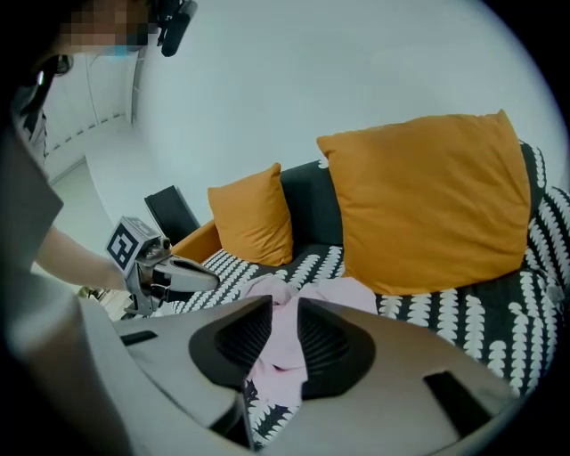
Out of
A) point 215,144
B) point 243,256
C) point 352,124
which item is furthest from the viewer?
point 215,144

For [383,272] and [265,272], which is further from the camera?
[265,272]

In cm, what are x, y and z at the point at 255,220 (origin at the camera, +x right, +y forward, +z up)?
(-9.3, 41.1, 1.6)

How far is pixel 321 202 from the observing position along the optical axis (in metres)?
0.41

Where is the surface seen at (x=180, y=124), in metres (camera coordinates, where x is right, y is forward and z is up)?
(-0.823, 0.738, 0.796)

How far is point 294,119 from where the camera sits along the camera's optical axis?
396mm

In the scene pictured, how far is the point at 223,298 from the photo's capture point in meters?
0.37

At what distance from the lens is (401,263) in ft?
0.61

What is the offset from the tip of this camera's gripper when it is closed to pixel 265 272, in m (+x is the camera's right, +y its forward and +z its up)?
(-0.057, 0.319, -0.101)

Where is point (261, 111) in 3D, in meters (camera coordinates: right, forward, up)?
(-0.095, 0.436, 0.453)

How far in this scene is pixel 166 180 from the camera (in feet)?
4.84

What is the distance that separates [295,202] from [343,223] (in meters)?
0.22

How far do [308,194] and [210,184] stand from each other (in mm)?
844

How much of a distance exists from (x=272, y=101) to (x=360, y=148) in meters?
0.42

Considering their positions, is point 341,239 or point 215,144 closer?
point 341,239

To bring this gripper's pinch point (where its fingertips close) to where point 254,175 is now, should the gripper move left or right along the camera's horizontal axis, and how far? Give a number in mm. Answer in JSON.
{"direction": "left", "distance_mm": 90}

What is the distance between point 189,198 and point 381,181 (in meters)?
1.70

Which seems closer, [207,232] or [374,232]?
[374,232]

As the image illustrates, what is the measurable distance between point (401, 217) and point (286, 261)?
1.108 ft

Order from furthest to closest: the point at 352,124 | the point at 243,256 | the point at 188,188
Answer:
the point at 188,188, the point at 243,256, the point at 352,124

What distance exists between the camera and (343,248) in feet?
1.38

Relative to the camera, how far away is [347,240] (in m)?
0.27

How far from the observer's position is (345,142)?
0.21 meters

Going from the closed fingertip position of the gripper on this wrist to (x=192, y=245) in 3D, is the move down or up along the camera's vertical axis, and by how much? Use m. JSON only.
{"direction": "down", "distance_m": 0.063}

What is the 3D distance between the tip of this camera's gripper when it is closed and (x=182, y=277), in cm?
15.4

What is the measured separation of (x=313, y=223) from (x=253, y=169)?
0.41 meters

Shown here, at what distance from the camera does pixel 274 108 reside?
1.325 feet
